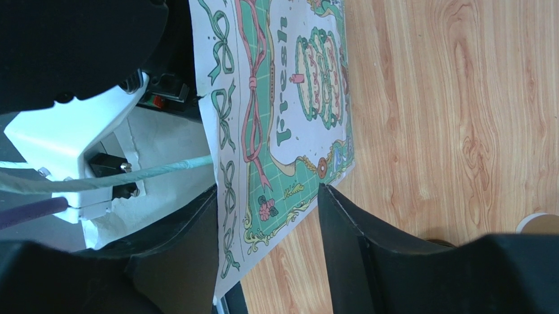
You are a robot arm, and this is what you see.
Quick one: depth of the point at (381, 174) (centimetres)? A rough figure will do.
It's roughly 41 centimetres from the lens.
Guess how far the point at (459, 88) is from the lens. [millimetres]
The camera is 385 millimetres from the point at (459, 88).
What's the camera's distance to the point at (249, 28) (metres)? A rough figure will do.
It's roughly 0.15 metres from the lens.
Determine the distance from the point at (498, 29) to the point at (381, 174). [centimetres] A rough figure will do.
The distance is about 23 centimetres.
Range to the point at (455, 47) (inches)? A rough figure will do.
Depth: 15 inches.
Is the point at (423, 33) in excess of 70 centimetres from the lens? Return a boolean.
false
